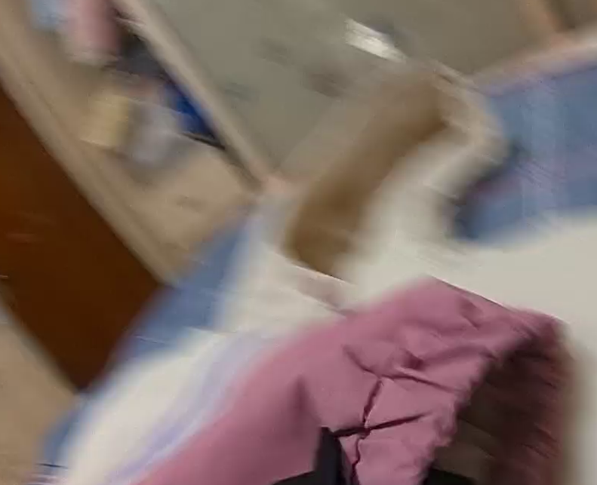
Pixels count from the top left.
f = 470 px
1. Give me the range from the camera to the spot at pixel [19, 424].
1390 millimetres
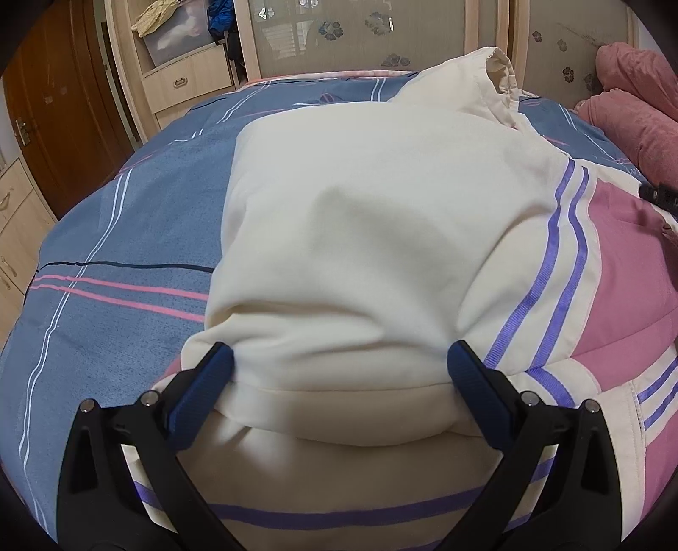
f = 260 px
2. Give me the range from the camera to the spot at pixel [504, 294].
91 millimetres
